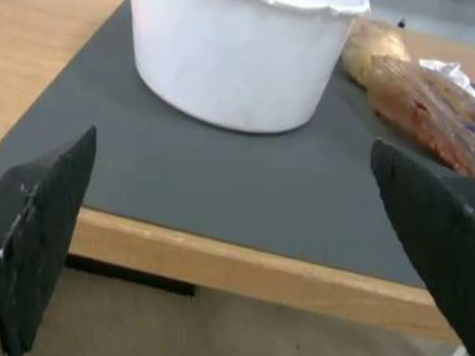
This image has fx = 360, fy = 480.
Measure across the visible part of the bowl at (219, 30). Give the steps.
Real size: about 18.4 cm
Edge pixels: (130, 4), (334, 65)
Apparent size = sqrt((334 - 130)^2 + (65 - 4)^2) = 213 px
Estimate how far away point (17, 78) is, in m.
0.314
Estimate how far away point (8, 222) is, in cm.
8.2
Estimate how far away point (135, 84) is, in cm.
34.2
